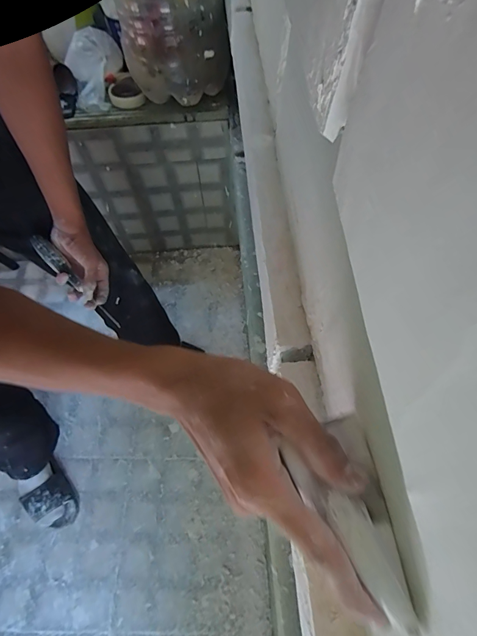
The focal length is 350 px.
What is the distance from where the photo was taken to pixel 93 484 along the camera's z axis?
40.17 inches

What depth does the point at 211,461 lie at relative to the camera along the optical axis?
0.677 ft

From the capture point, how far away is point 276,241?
372 mm

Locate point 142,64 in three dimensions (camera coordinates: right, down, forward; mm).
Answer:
(-206, -544, 757)

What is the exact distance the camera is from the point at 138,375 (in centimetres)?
22.6

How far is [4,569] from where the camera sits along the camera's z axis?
933 millimetres

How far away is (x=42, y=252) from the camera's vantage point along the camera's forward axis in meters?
0.57

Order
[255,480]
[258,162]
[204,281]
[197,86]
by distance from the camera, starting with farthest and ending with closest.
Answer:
[204,281] > [197,86] > [258,162] > [255,480]

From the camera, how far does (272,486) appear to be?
0.574ft

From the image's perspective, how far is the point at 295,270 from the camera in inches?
13.85

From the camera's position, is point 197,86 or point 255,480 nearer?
point 255,480

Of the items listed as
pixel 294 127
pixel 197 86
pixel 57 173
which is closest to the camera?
pixel 294 127

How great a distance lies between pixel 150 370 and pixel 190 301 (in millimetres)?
1059

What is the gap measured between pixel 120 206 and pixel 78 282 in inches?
23.58

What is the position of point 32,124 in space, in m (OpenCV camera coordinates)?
(-0.270, -0.253, 0.462)

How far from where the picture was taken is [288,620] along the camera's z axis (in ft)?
1.47

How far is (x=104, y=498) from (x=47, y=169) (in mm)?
886

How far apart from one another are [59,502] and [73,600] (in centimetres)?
23.7

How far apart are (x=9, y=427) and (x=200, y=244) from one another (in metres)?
0.82

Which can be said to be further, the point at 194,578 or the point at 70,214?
the point at 194,578

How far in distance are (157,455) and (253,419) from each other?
0.96 m

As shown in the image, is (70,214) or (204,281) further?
(204,281)

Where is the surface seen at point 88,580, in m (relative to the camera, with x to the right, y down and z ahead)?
(-0.389, 0.678, 0.913)
